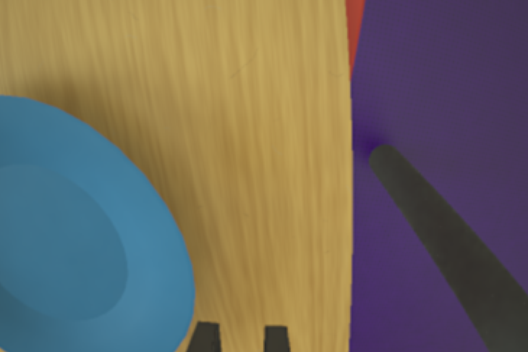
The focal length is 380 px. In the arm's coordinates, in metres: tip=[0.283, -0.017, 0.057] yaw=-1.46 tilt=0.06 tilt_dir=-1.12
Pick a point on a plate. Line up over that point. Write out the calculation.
Plate: pixel (49, 239)
Going straight down, the gripper lands at: (247, 221)
Offset right in the picture ≈ -0.124 m
Offset up in the picture ≈ -0.014 m
Picture right, in the arm's axes = (cos(yaw), sin(yaw)) = (cos(-1.46), sin(-1.46)) = (0.111, -0.994)
Picture up, in the arm's axes = (-sin(yaw), cos(yaw)) = (0.994, 0.111)
Move = offset right × picture right + offset up × picture up = -0.124 × (0.111, -0.994) + (-0.014) × (0.994, 0.111) = (-0.028, 0.122) m
Goal = tip + move = (0.283, -0.017) + (-0.028, 0.122) = (0.255, 0.105) m
Distance to move = √((-0.028)² + 0.122²) = 0.125 m
Lined up to begin with (within 0.02 m)? 0.125 ≥ 0.02, so no
